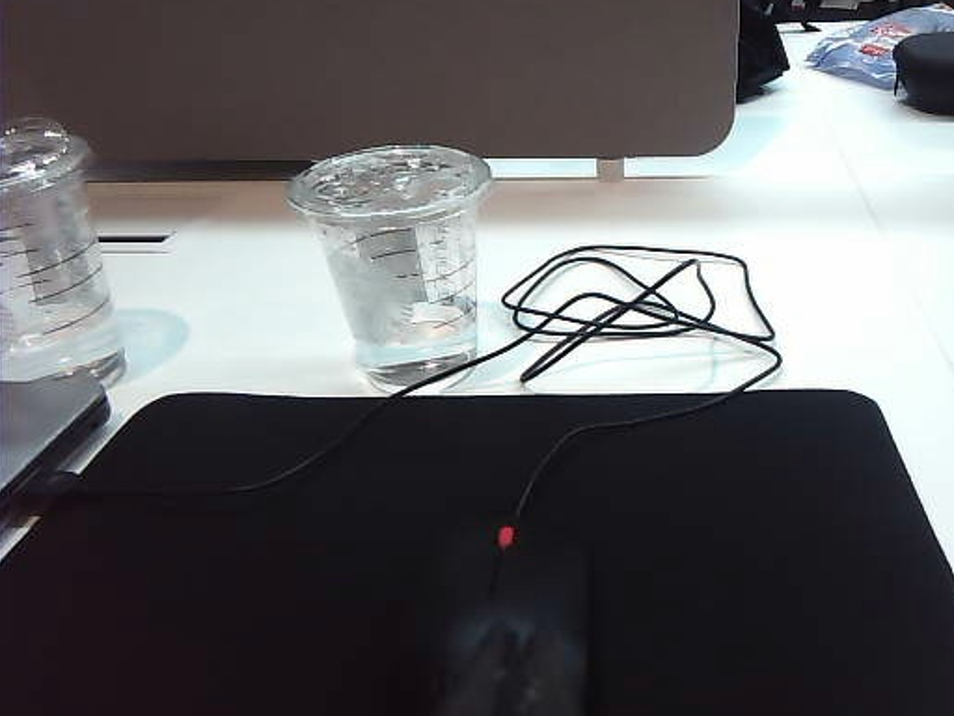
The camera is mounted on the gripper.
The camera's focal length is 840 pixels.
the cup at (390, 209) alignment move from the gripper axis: Left by 9.1 centimetres and down by 6.8 centimetres
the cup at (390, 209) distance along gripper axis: 28.0 centimetres
